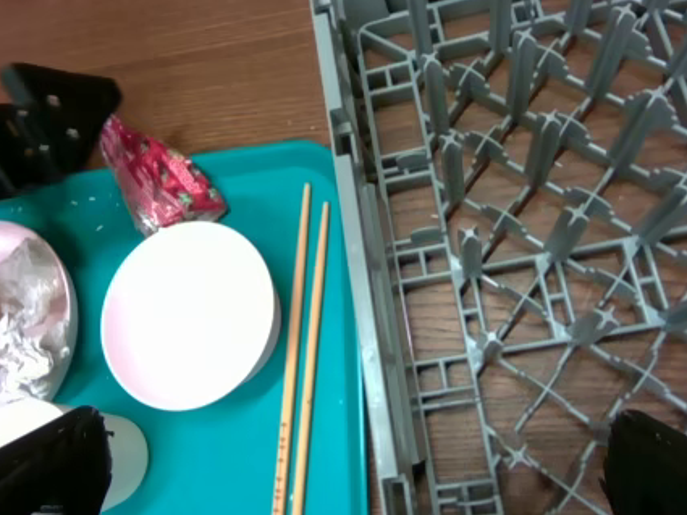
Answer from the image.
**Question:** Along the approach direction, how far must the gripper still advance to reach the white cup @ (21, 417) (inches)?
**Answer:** Approximately 6.1 inches.

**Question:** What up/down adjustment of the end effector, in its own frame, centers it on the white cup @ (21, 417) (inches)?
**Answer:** Down 5.6 inches.

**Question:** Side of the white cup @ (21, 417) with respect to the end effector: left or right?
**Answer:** Left.

